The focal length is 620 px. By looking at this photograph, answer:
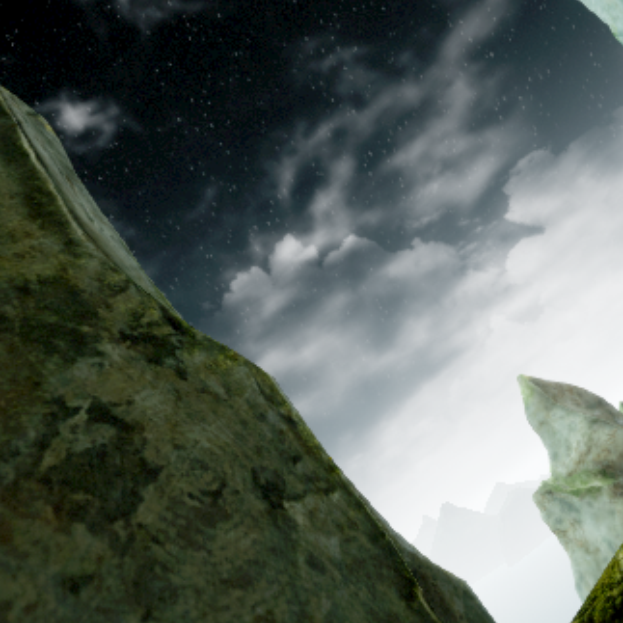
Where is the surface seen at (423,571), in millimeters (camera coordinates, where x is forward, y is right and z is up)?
(2501, 411, -928)

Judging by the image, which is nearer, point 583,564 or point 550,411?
point 583,564

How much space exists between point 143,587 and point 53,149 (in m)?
1.52

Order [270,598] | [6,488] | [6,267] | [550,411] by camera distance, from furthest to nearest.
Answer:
[550,411] → [6,267] → [270,598] → [6,488]

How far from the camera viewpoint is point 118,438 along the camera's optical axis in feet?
3.32

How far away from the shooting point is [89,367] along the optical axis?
3.55ft

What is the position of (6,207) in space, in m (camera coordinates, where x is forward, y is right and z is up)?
(1.35, -0.68, 0.24)

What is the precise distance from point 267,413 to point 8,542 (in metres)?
0.52

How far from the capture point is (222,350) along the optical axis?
133 centimetres

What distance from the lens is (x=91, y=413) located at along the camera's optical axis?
1019mm

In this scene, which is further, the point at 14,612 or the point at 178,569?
the point at 178,569

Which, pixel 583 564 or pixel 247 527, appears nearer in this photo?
pixel 247 527

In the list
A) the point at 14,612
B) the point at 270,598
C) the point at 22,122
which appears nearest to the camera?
the point at 14,612

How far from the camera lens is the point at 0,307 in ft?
3.58

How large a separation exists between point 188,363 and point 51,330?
10.2 inches

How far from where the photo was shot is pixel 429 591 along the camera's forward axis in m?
2.45

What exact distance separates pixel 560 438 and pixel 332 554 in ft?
160

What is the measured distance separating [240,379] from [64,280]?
0.40 metres

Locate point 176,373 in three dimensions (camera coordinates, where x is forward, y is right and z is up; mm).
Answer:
(1183, -252, -102)

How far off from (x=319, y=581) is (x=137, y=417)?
1.24 feet

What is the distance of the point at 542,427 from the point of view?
47.1m

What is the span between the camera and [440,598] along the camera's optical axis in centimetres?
245

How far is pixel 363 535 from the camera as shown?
3.85 ft
